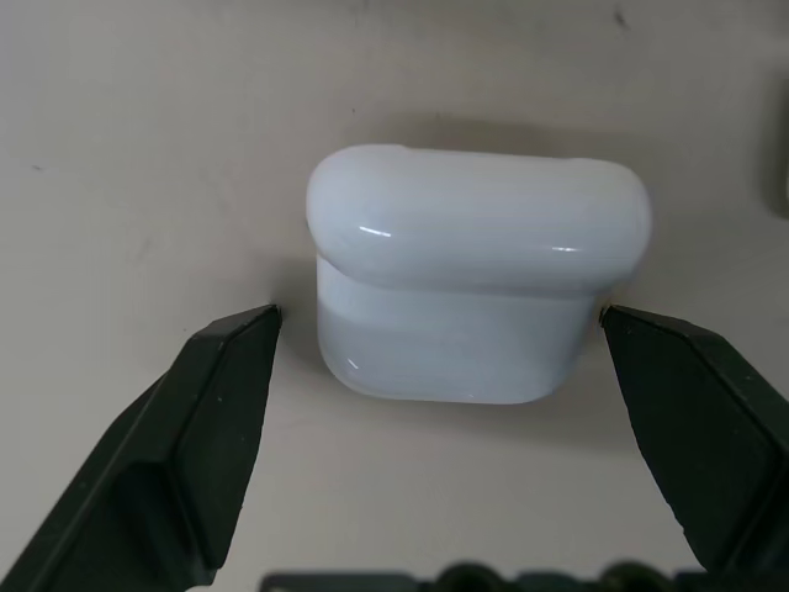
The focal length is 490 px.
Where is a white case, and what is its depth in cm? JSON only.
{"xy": [475, 290], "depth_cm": 7.4}
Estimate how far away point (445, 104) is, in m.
0.080
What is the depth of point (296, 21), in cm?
7.5
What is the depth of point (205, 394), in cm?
6.6
